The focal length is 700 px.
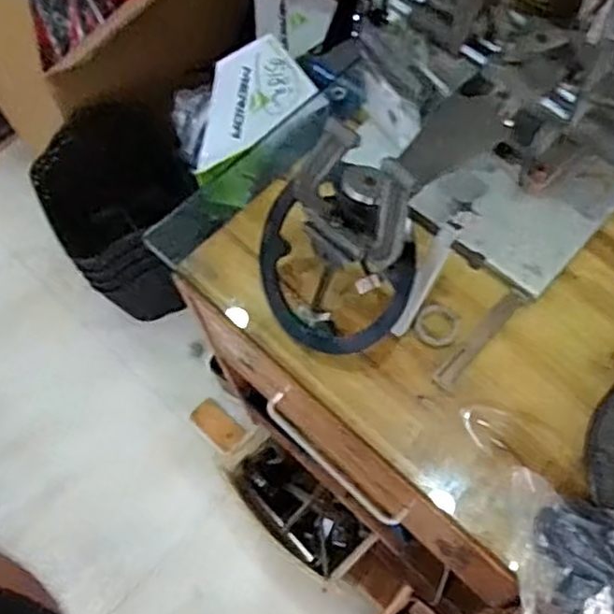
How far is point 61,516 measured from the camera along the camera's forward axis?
1.442 m

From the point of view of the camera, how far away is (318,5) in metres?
1.667

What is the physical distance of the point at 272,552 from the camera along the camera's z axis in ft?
4.504

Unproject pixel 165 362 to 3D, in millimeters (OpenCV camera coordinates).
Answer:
(-366, 145, 1830)

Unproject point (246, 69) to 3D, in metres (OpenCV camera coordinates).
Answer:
(-0.118, -0.465, 1.402)

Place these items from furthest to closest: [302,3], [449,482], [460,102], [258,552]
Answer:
[302,3] > [258,552] > [460,102] > [449,482]

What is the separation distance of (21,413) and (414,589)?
100.3 cm

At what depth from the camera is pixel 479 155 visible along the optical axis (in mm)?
771

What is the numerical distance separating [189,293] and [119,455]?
29.94 inches

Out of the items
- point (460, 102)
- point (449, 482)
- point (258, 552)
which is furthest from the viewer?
point (258, 552)

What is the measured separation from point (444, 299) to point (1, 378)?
1.277 metres

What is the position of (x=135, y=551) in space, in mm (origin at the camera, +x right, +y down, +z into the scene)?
(-349, 498, 1411)

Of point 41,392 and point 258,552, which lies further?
point 41,392

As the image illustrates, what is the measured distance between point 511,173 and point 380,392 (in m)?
0.293

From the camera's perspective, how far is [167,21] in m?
1.478

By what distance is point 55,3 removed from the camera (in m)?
1.582

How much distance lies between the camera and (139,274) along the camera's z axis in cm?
149.4

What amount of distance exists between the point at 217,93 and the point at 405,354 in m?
0.877

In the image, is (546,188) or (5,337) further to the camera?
(5,337)

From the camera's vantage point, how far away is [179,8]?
1.490 m

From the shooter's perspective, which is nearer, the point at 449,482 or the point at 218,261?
the point at 449,482

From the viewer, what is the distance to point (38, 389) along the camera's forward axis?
5.537 feet

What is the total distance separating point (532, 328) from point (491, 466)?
153mm
